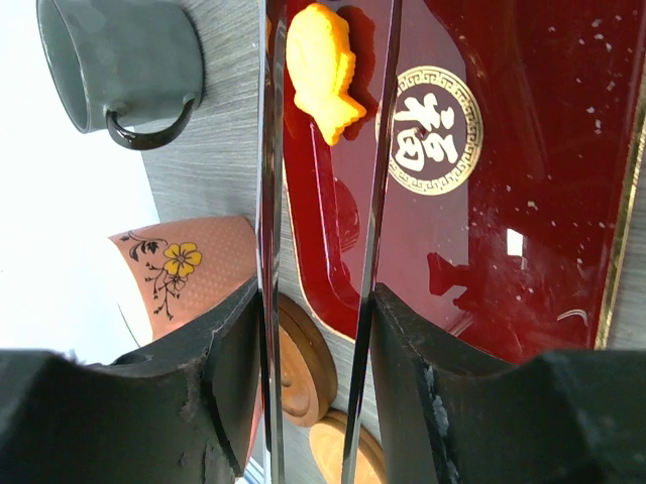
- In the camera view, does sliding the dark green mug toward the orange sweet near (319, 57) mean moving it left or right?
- right
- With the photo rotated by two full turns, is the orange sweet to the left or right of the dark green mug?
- right
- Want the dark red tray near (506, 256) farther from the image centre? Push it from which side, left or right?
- left
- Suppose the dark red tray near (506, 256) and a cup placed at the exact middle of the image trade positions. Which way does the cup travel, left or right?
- right
